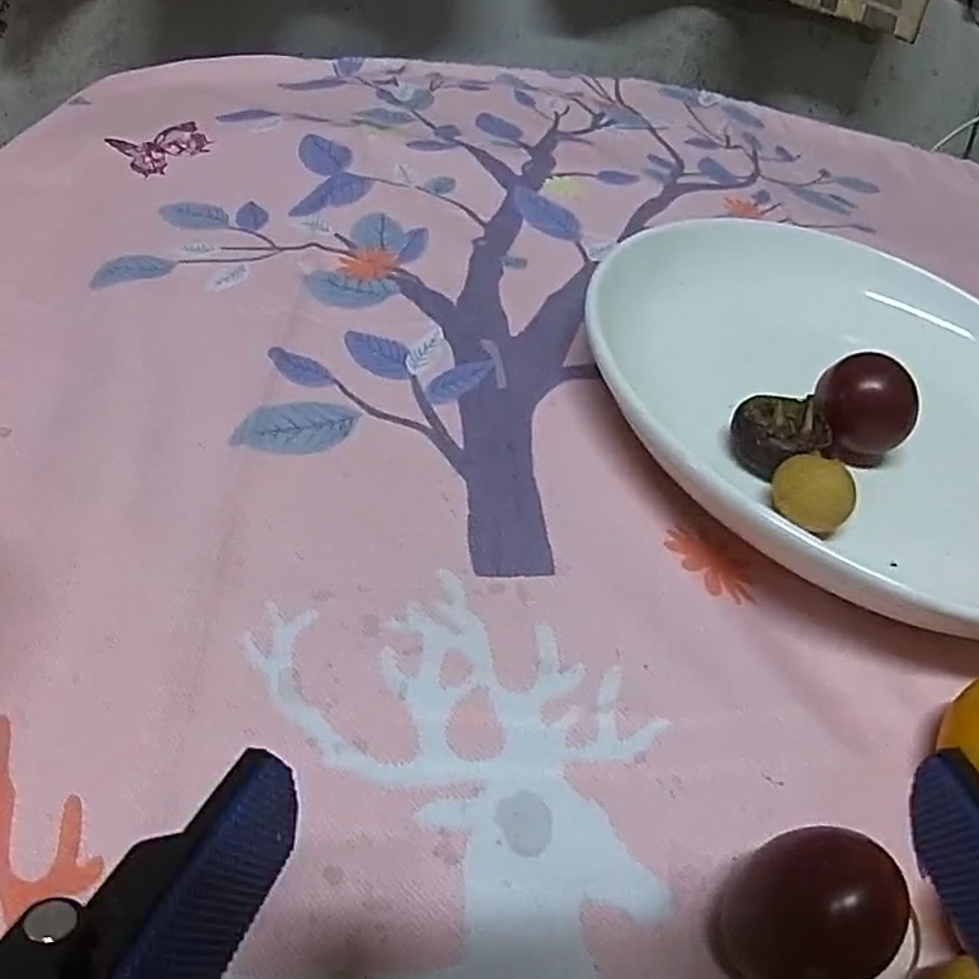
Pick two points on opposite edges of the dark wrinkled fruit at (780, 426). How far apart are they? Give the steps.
True span ≈ 3.3 cm
Opposite edges: (733, 453), (814, 408)
Span in pixels = sqrt((814 - 733)^2 + (453 - 408)^2) = 93 px
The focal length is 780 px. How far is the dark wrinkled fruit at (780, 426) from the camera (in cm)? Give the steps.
Distance from the camera = focal length * true span / span in pixels = 780 * 3.3 / 93 = 27.7 cm
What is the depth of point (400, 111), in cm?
45.7
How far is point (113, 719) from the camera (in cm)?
16.2
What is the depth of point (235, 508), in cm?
21.5
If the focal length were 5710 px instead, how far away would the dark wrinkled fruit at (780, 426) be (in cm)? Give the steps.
Distance from the camera = focal length * true span / span in pixels = 5710 * 3.3 / 93 = 202.6 cm
